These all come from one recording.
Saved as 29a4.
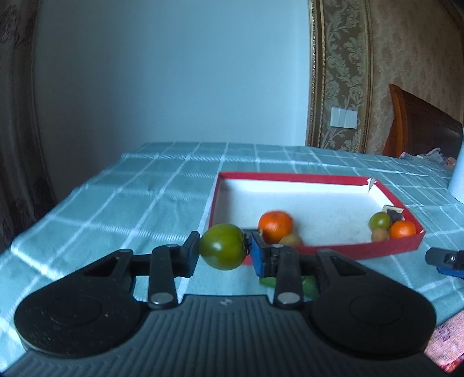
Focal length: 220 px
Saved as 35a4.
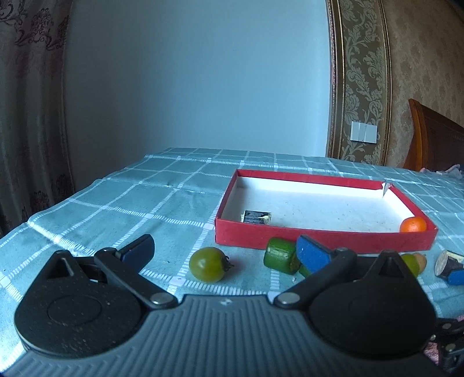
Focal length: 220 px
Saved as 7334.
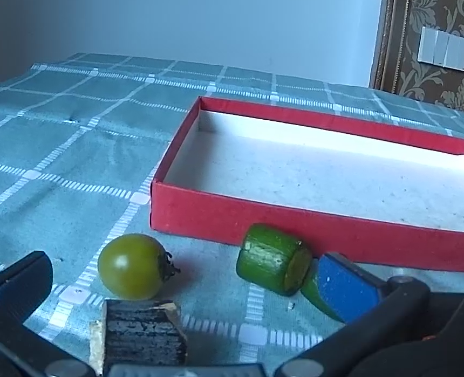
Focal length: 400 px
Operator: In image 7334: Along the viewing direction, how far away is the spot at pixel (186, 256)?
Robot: 226 millimetres
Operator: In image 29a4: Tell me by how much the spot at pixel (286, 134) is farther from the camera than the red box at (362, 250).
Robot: 730 millimetres
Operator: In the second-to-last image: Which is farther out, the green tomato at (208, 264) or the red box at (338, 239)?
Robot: the red box
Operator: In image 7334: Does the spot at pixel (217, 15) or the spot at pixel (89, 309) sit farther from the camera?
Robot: the spot at pixel (217, 15)
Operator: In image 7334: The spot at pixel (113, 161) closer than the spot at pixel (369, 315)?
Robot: nope
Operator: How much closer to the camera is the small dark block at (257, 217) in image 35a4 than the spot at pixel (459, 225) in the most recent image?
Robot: 67 millimetres
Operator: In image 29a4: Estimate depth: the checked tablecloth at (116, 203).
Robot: 338 millimetres
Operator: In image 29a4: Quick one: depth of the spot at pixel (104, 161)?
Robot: 836 millimetres
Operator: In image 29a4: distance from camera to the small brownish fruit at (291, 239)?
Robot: 226 millimetres
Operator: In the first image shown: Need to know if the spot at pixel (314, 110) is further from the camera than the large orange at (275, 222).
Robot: yep
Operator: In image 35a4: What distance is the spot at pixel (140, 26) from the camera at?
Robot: 716 millimetres
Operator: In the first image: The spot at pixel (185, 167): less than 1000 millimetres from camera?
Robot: yep
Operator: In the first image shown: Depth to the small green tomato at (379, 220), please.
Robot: 252 millimetres
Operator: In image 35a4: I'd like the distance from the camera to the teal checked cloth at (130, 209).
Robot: 311 millimetres
